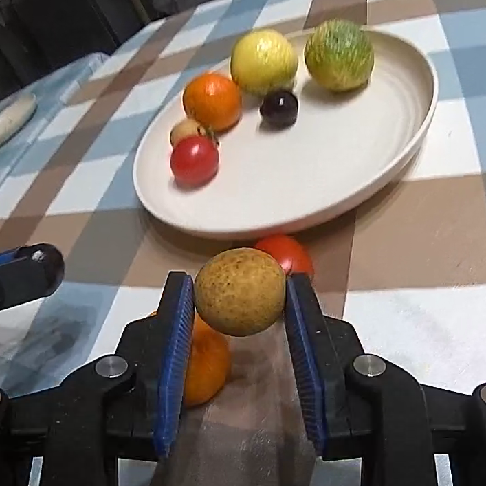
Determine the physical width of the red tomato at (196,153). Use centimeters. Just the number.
2.9
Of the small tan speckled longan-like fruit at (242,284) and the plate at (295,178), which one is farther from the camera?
plate
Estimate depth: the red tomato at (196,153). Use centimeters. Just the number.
25.5
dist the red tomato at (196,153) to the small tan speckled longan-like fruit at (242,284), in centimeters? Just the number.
15.0
